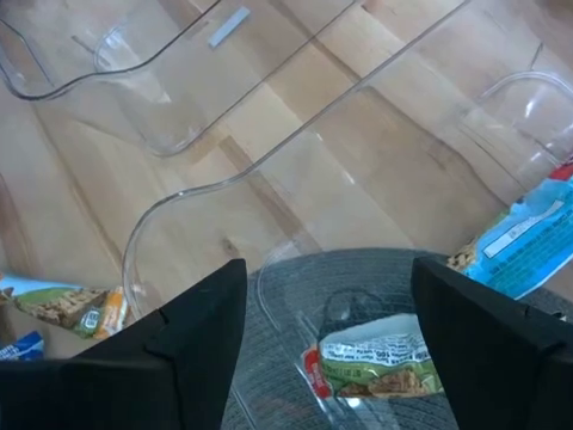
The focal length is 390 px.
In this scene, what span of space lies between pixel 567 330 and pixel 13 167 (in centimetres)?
39.8

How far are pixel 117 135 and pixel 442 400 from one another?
0.963ft

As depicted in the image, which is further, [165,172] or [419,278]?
[165,172]

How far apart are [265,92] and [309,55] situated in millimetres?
42

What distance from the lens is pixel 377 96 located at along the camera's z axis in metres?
0.26

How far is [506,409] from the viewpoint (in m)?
0.07

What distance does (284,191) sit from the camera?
0.26 m

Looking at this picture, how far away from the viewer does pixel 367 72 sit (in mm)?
265

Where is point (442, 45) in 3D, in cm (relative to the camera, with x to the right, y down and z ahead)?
(10.4, -11.3, 25.3)

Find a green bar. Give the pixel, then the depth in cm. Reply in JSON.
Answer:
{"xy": [381, 357], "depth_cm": 19.1}

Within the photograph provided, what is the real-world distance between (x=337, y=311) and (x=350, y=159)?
0.317 feet

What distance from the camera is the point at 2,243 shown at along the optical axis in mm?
321

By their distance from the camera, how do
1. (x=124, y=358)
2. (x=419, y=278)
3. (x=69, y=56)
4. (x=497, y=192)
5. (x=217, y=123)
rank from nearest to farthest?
(x=124, y=358), (x=419, y=278), (x=497, y=192), (x=217, y=123), (x=69, y=56)

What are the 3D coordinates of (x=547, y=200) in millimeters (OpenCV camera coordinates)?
(131, -7, 189)

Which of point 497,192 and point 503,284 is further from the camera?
point 497,192

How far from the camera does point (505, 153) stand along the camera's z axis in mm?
225

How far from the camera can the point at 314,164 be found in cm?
26.0

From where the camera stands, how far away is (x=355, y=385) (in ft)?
0.62
